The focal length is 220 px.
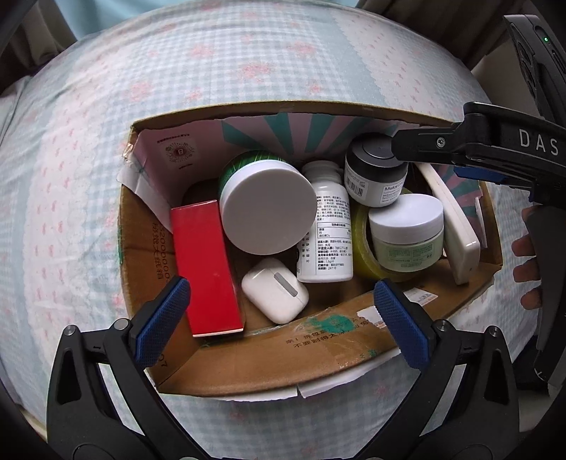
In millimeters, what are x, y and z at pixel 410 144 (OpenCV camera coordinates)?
(79, -48, 112)

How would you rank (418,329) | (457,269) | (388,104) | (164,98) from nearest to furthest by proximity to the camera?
1. (418,329)
2. (457,269)
3. (164,98)
4. (388,104)

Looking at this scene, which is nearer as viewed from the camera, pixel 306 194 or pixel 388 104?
pixel 306 194

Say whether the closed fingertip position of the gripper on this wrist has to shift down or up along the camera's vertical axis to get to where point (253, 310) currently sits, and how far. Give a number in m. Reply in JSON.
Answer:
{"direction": "down", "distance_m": 0.043}

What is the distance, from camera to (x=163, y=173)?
15.6cm

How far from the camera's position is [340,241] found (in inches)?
6.49

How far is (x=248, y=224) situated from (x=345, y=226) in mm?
77

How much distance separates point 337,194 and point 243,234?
0.08m

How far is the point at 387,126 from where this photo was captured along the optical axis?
15.7 cm

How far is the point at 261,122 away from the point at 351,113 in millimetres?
68

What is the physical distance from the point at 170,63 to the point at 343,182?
298 millimetres

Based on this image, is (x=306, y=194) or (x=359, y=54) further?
(x=359, y=54)

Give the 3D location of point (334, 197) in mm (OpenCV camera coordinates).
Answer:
(42, -20, 174)

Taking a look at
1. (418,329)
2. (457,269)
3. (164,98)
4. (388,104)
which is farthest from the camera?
(388,104)

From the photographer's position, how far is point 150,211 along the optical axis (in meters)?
0.14

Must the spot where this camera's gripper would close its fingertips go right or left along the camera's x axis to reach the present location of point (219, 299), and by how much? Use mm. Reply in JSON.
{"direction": "left", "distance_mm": 47}

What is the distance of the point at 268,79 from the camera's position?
24.0 centimetres

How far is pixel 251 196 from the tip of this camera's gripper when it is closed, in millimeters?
55

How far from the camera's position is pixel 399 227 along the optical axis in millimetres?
147

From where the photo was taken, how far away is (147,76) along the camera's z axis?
211 mm

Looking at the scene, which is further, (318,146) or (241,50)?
(241,50)

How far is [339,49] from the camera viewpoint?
294mm

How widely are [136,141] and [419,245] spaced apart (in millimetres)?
219

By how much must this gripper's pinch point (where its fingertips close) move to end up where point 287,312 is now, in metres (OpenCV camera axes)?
(0.003, 0.040, 0.038)

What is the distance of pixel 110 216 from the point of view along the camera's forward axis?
0.559ft

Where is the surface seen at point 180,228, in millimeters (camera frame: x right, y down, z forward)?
(-80, 5, 155)

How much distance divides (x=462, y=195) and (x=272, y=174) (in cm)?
20.6
